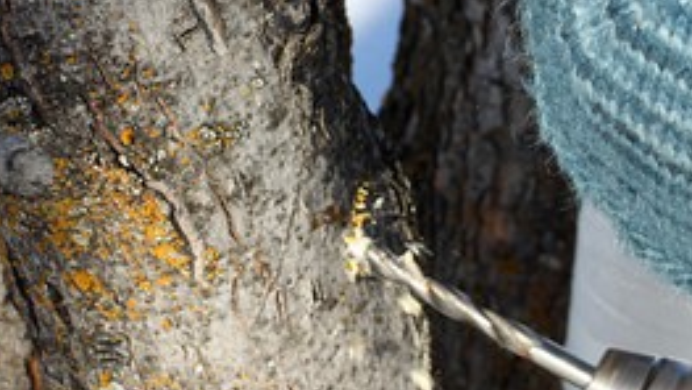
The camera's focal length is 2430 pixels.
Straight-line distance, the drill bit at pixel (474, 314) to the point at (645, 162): 0.09 m.
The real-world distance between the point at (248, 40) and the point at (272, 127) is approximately 0.03 m.
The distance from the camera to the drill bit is 0.81 m.
